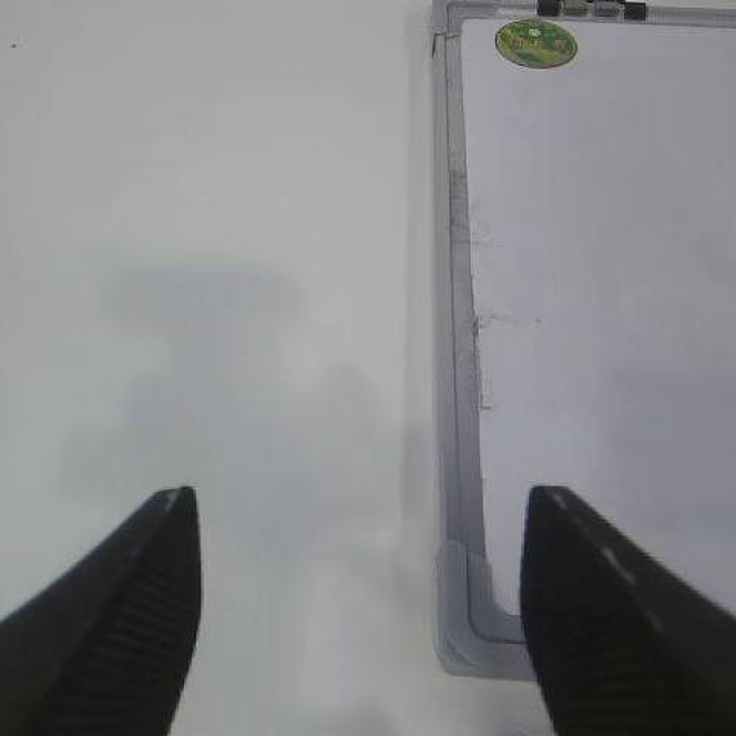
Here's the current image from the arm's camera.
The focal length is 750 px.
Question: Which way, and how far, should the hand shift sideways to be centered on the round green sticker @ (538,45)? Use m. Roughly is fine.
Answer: About 0.11 meters to the right.

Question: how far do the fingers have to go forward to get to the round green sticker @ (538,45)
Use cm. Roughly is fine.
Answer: That'd be 40 centimeters.

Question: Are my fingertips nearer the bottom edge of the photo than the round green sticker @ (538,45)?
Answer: Yes.

